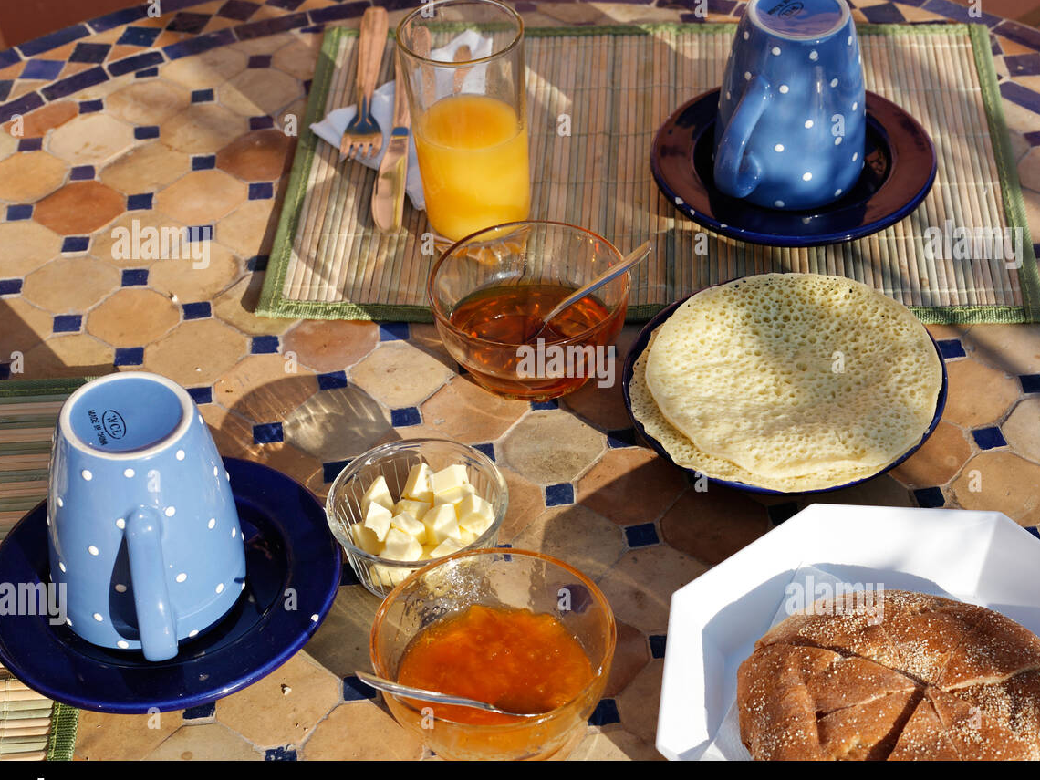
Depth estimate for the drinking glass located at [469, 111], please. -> approx. 93.5 cm
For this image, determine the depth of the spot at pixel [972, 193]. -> approx. 99.5 cm
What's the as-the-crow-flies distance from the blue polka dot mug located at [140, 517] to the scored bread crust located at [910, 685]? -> approx. 32.0 cm
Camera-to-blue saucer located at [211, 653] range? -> approx. 73.1 cm
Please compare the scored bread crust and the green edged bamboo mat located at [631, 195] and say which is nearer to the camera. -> the scored bread crust
